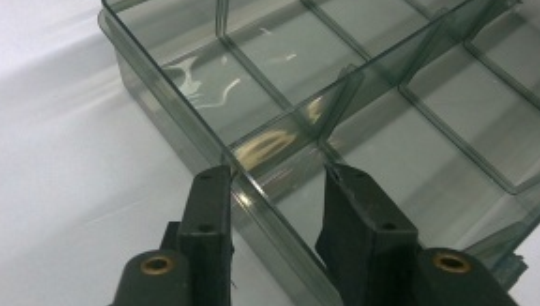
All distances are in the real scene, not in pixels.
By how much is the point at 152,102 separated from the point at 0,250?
0.071 m

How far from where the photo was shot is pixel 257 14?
0.186m

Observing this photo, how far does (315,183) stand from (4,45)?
136 millimetres

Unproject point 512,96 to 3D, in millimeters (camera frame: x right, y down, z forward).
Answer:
(110, -25, 191)

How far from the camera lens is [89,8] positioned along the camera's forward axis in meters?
0.178

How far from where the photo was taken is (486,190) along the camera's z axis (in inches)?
6.47

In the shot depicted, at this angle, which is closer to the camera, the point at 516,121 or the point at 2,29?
the point at 2,29

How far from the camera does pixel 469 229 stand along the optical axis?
15.4cm

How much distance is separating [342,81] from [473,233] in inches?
3.32

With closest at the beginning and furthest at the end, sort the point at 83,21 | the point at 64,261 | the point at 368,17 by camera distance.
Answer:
the point at 64,261 < the point at 83,21 < the point at 368,17

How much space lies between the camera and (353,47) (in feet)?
0.620

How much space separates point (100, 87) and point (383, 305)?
13.3cm

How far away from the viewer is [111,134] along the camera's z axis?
14.9cm

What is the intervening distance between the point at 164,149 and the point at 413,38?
9.5 cm

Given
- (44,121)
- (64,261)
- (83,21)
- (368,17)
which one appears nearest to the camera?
(64,261)

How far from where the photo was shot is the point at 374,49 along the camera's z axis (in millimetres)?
191

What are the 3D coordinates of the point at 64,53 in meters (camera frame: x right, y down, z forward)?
(-0.084, -0.041, 0.163)

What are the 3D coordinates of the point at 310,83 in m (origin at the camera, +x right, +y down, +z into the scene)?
(0.017, -0.029, 0.175)

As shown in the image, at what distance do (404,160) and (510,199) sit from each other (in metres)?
0.045

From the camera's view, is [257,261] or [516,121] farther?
[516,121]

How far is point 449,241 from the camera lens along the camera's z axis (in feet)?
0.489

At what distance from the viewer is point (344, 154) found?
0.160m
